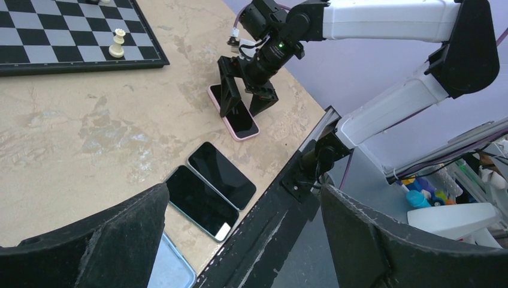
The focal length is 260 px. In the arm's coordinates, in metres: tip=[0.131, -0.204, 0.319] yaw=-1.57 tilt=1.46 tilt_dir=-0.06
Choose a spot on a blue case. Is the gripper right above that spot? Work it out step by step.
Blue case: pixel (174, 274)
Where the gripper would land: (142, 268)
Offset right in the image ≈ 0.044 m
Offset up in the image ≈ -0.006 m
Image right, in the arm's axes = (cos(yaw), sin(yaw)) = (cos(-1.57), sin(-1.57)) = (0.001, -1.000)
Image up, in the arm's axes = (-sin(yaw), cos(yaw)) = (1.000, 0.001)
Move = offset right · image right + offset up · image up = 0.044 · (0.001, -1.000) + (-0.006) · (1.000, 0.001) = (-0.006, -0.044) m
New position = tip + move = (0.131, -0.204) + (-0.006, -0.044) = (0.125, -0.248) m
Distance to move = √((-0.006)² + (-0.044)²) = 0.044 m
Lined up (within 0.02 m)? 0.044 ≥ 0.02, so no
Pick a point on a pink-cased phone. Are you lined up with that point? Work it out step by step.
Pink-cased phone: pixel (245, 137)
Where the gripper would land: (142, 268)
Offset right in the image ≈ 0.154 m
Offset up in the image ≈ 0.285 m
Image right, in the arm's axes = (cos(yaw), sin(yaw)) = (cos(-1.57), sin(-1.57)) = (0.001, -1.000)
Image up, in the arm's axes = (-sin(yaw), cos(yaw)) = (1.000, 0.001)
Move = offset right · image right + offset up · image up = 0.154 · (0.001, -1.000) + 0.285 · (1.000, 0.001) = (0.285, -0.154) m
New position = tip + move = (0.131, -0.204) + (0.285, -0.154) = (0.416, -0.358) m
Distance to move = √(0.285² + (-0.154)²) = 0.324 m
Lined up (within 0.02 m)? 0.324 ≥ 0.02, so no
